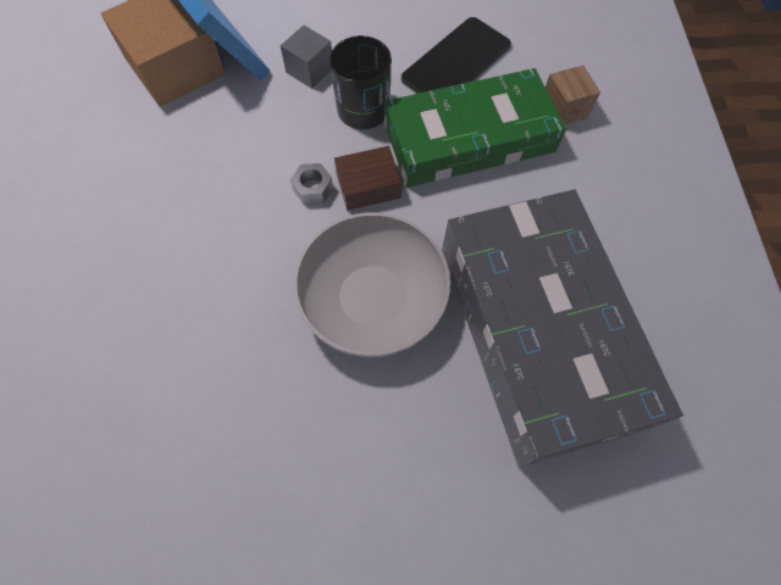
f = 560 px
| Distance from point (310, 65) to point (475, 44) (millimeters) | 208 mm |
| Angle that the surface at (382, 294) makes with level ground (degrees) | 0 degrees |
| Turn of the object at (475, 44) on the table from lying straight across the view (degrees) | 47 degrees |
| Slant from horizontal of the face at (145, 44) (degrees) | 0 degrees |
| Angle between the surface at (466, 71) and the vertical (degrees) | 89 degrees |
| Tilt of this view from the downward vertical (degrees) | 23 degrees |
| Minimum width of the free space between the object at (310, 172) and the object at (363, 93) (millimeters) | 71 mm |
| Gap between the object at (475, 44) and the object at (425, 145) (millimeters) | 6 mm |
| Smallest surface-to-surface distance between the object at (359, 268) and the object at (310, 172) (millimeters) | 51 mm |
